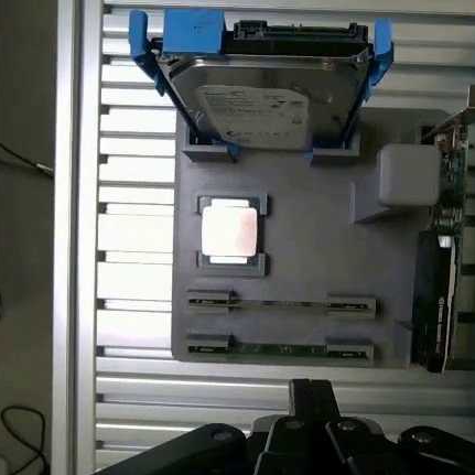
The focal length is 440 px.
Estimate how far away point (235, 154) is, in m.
0.339
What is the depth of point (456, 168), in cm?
27.1
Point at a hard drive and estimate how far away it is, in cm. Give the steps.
Location: (257, 85)
Edges: (149, 75), (372, 86)
Size in pixels = √((372 − 149)² + (86 − 75)²) = 223 px
True size ≈ 11.1 cm
Distance from the camera = focal length × true size ÷ size in pixels = 440 × 11.1 ÷ 223 = 21.9 cm
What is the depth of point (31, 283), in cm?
119.4
